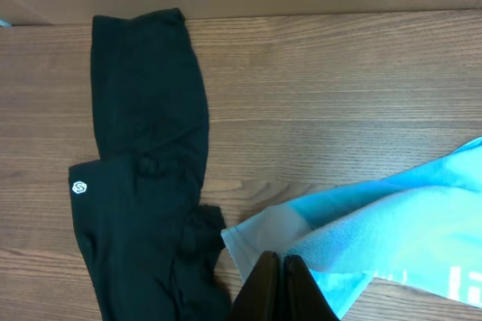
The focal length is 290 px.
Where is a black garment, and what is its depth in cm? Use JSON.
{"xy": [151, 244], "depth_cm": 39.3}
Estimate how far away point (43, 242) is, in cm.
44.6
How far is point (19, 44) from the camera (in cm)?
50.4
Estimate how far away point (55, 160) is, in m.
0.462
